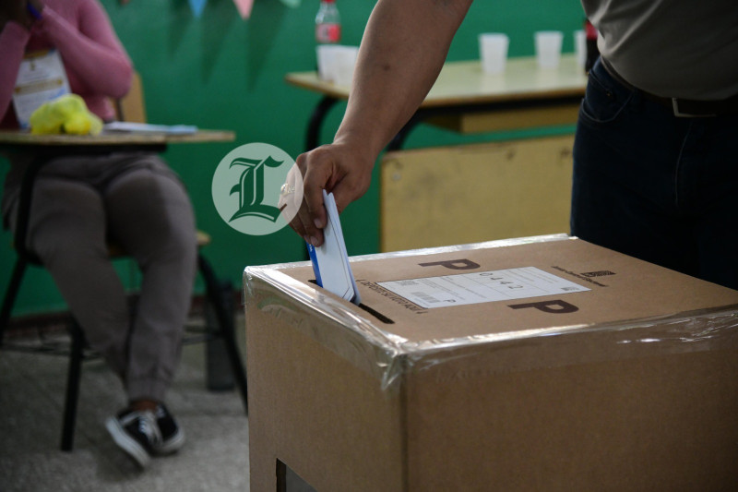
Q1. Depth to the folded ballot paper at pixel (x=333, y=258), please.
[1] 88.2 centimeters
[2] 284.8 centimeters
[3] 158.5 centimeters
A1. [3] 158.5 centimeters

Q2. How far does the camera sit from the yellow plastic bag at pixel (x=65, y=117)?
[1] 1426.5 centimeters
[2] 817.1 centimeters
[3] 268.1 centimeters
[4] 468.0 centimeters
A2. [3] 268.1 centimeters

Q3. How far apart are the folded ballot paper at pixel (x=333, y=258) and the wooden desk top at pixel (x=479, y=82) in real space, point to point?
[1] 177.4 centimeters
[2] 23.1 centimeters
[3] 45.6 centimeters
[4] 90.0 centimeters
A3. [1] 177.4 centimeters

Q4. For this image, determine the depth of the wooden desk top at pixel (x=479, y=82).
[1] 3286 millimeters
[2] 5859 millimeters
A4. [1] 3286 millimeters

